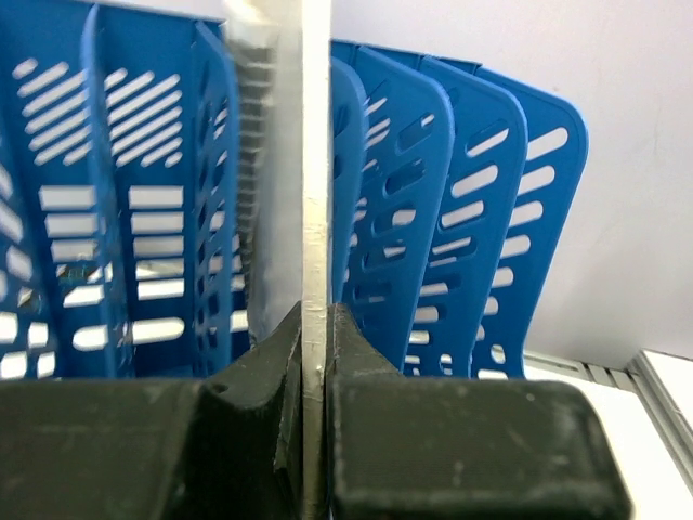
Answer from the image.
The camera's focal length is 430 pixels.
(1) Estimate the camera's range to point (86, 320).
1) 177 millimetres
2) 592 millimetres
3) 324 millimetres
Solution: 3
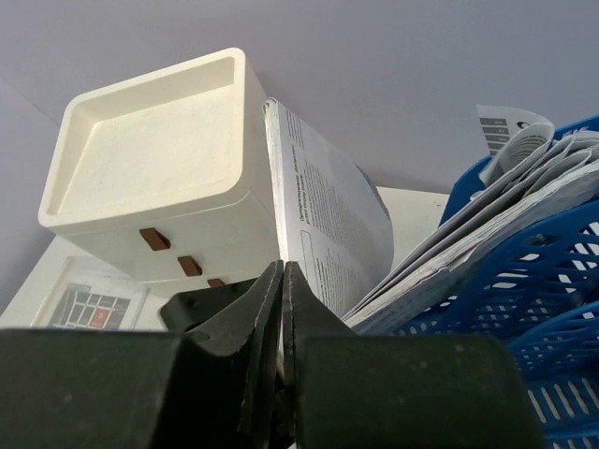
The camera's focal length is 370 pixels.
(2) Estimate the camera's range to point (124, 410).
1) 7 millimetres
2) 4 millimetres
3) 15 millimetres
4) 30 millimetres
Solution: 4
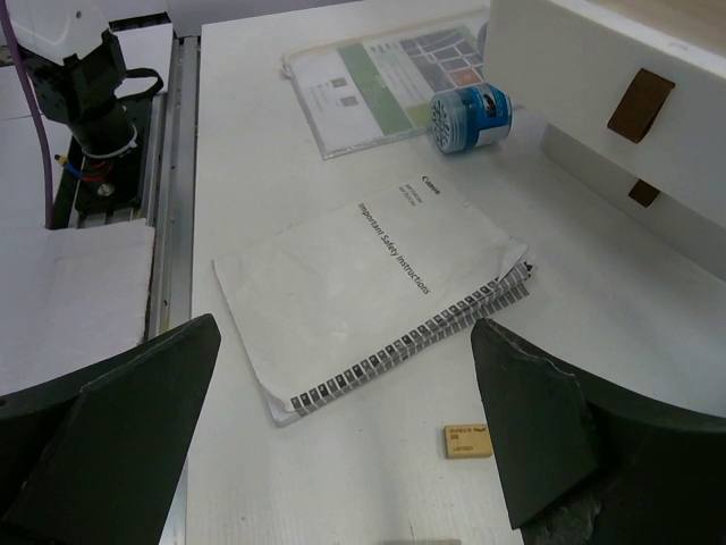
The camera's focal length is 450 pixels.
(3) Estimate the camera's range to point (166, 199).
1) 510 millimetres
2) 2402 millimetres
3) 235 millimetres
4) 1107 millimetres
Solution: 1
